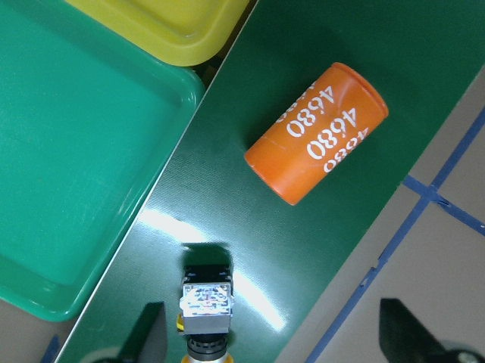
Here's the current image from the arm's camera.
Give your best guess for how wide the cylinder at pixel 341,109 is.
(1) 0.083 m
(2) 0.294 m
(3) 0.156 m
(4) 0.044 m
4
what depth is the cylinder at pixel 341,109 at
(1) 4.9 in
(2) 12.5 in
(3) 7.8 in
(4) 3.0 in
3
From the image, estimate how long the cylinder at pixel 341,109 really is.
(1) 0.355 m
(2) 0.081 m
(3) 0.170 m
2
